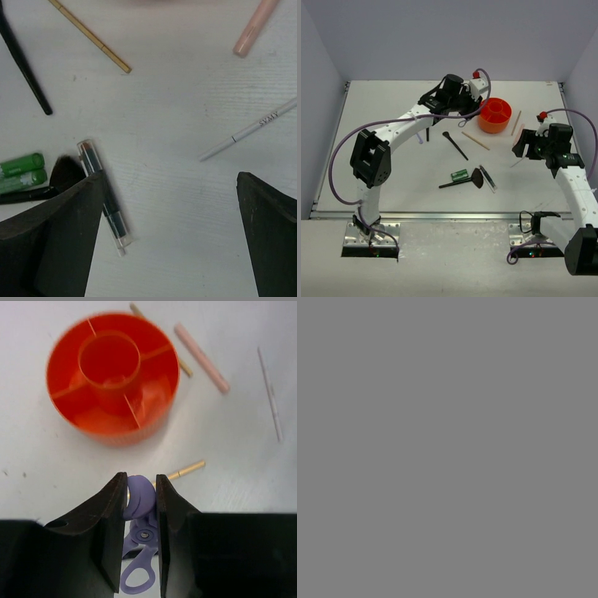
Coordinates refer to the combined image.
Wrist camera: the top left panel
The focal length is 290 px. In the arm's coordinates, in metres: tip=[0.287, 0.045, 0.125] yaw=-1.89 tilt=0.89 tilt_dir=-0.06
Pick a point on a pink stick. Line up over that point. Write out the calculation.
Pink stick: at (268, 6)
Spot straight below the gripper: (213, 159)
Error right in the picture ≈ 0.052 m
Error up in the picture ≈ 0.139 m
Picture right, in the arm's axes = (cos(yaw), sin(yaw)) = (cos(-1.89), sin(-1.89)) = (-0.314, -0.949)
Picture up, in the arm's axes = (-sin(yaw), cos(yaw)) = (0.949, -0.314)
Move = error right × picture right + error up × picture up = 0.052 × (-0.314, -0.949) + 0.139 × (0.949, -0.314) = (0.116, -0.093) m
Goal = tip + move = (0.287, 0.045) + (0.116, -0.093) = (0.403, -0.048) m
Distance to move = √(0.116² + (-0.093)²) = 0.149 m
Lined up to begin with (within 0.02 m)? 0.149 ≥ 0.02, so no
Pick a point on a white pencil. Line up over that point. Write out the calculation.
White pencil: at (273, 115)
Spot straight below the gripper: (213, 159)
Error right in the picture ≈ 0.056 m
Error up in the picture ≈ 0.042 m
Picture right, in the arm's axes = (cos(yaw), sin(yaw)) = (cos(-1.89), sin(-1.89)) = (-0.314, -0.949)
Picture up, in the arm's axes = (-sin(yaw), cos(yaw)) = (0.949, -0.314)
Move = error right × picture right + error up × picture up = 0.056 × (-0.314, -0.949) + 0.042 × (0.949, -0.314) = (0.022, -0.066) m
Goal = tip + move = (0.287, 0.045) + (0.022, -0.066) = (0.309, -0.021) m
Distance to move = √(0.022² + (-0.066)²) = 0.070 m
Lined up to begin with (within 0.02 m)? 0.070 ≥ 0.02, so no
